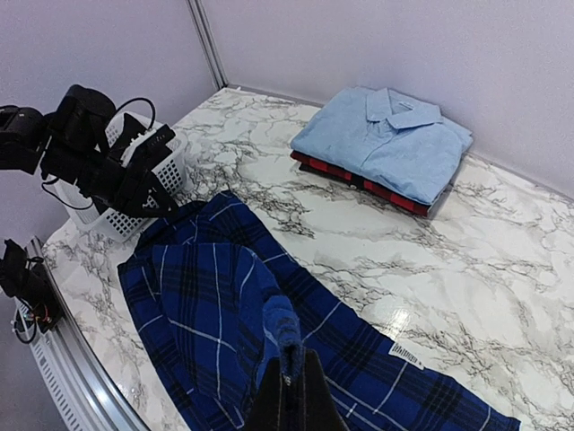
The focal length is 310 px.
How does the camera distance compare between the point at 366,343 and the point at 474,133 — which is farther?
the point at 474,133

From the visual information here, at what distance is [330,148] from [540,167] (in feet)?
1.387

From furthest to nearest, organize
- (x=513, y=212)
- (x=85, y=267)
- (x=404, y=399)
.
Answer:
(x=85, y=267) → (x=513, y=212) → (x=404, y=399)

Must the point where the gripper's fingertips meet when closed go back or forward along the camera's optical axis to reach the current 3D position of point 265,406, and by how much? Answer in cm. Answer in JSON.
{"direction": "back", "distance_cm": 2.8}

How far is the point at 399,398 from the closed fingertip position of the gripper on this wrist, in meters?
0.285

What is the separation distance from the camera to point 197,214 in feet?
1.823

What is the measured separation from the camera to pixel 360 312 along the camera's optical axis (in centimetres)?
39.4

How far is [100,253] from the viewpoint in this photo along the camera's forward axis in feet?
1.828

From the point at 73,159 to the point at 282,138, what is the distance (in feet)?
1.453

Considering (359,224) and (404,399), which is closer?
(404,399)

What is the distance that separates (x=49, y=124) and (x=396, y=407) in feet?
1.735

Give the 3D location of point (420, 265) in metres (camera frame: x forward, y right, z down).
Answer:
(0.417, 0.206, 0.076)

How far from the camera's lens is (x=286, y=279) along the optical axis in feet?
1.383

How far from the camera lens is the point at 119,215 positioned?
1.649ft

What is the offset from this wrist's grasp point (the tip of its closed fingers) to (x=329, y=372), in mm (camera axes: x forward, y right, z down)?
(233, 57, 134)

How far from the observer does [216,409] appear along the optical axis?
13.00 inches

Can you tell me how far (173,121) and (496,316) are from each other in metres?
0.936

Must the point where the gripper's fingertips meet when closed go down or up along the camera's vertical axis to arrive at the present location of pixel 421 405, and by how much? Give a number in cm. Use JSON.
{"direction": "down", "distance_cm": 16.6}

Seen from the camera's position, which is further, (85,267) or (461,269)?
(85,267)

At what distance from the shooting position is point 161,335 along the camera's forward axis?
40.4cm

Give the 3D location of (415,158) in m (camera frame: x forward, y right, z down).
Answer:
(0.450, 0.214, -0.085)

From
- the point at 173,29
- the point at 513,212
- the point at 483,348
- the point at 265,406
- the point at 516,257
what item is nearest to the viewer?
the point at 265,406

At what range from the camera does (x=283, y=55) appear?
70.7 cm

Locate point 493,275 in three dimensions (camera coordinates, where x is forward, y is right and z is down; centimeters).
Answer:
(37.6, 31.7, 9.2)

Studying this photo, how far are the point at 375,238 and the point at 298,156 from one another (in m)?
0.207

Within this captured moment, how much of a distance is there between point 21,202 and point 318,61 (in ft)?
2.683

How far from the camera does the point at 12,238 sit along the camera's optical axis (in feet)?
1.968
